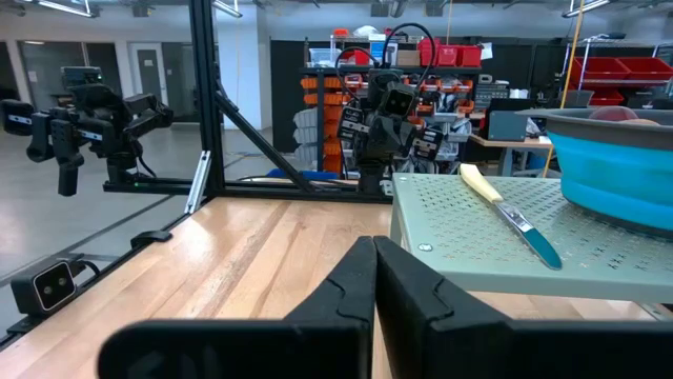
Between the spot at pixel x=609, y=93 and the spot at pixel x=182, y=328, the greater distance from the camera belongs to the spot at pixel x=609, y=93.
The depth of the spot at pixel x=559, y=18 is 423.4 cm.
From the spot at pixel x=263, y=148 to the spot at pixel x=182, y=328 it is 73.6 cm.
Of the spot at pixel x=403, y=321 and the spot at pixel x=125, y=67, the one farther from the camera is the spot at pixel x=125, y=67.
